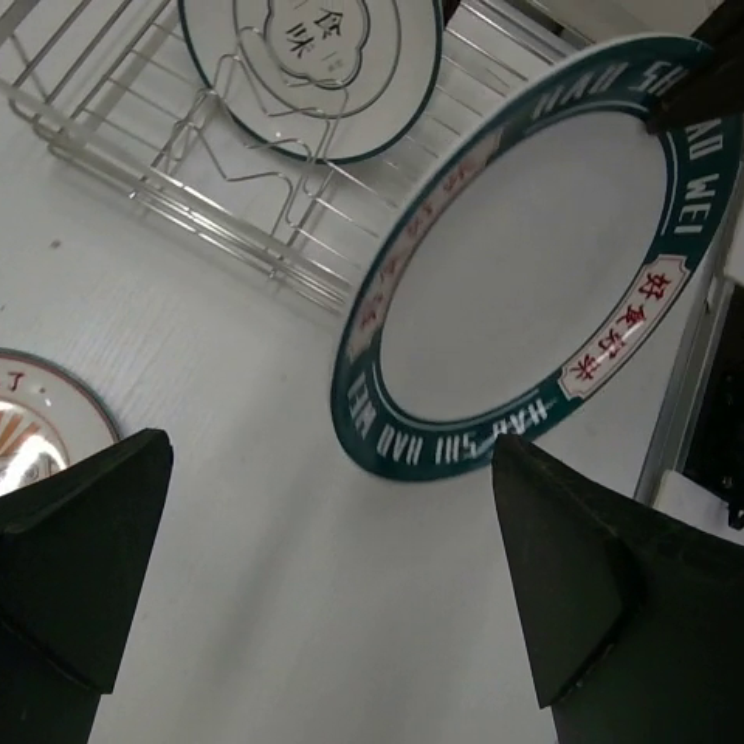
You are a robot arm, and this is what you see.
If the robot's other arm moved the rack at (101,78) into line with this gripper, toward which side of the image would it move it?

Right.

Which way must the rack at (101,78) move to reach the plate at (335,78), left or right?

Right.

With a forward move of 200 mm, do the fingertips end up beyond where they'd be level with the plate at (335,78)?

No.

